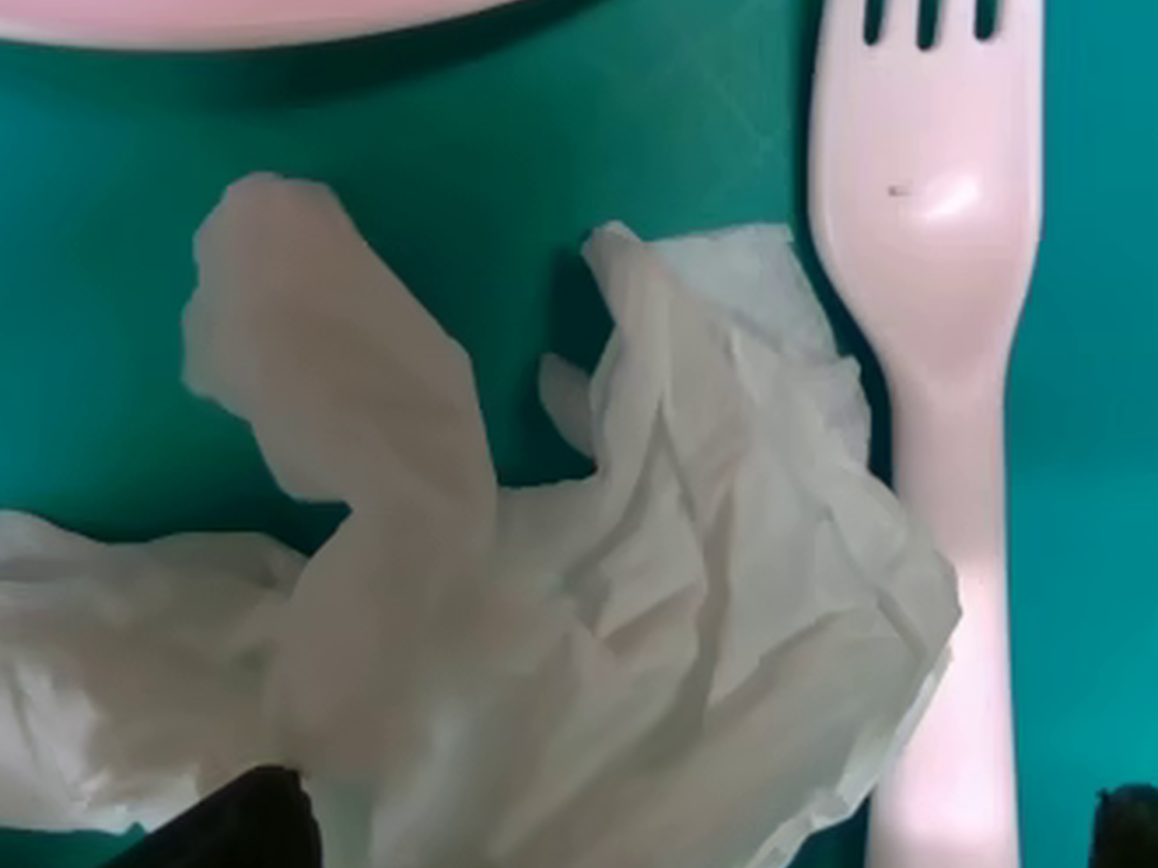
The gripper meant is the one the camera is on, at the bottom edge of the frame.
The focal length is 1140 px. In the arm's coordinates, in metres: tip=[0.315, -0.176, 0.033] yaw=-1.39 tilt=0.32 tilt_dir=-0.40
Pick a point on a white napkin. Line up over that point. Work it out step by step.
White napkin: pixel (582, 680)
Spot straight below the gripper: (694, 828)
Error right in the image ≈ -0.008 m
Error up in the image ≈ 0.010 m
Image right, in the arm's axes = (cos(yaw), sin(yaw)) = (cos(-1.39), sin(-1.39)) = (0.180, -0.984)
Image up, in the arm's axes = (-sin(yaw), cos(yaw)) = (0.984, 0.180)
Move = error right × image right + error up × image up = -0.008 × (0.180, -0.984) + 0.010 × (0.984, 0.180) = (0.008, 0.010) m
New position = tip + move = (0.315, -0.176) + (0.008, 0.010) = (0.323, -0.166) m
Distance to move = √(0.008² + 0.010²) = 0.013 m
Lined up already (within 0.02 m)? 0.013 < 0.02, so yes
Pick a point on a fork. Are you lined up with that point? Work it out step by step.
Fork: pixel (925, 110)
Spot straight below the gripper: (694, 828)
Error right in the image ≈ 0.028 m
Error up in the image ≈ 0.061 m
Image right, in the arm's axes = (cos(yaw), sin(yaw)) = (cos(-1.39), sin(-1.39)) = (0.180, -0.984)
Image up, in the arm's axes = (-sin(yaw), cos(yaw)) = (0.984, 0.180)
Move = error right × image right + error up × image up = 0.028 × (0.180, -0.984) + 0.061 × (0.984, 0.180) = (0.065, -0.017) m
New position = tip + move = (0.315, -0.176) + (0.065, -0.017) = (0.380, -0.193) m
Distance to move = √(0.065² + (-0.017)²) = 0.067 m
Lined up (within 0.02 m)? 0.067 ≥ 0.02, so no
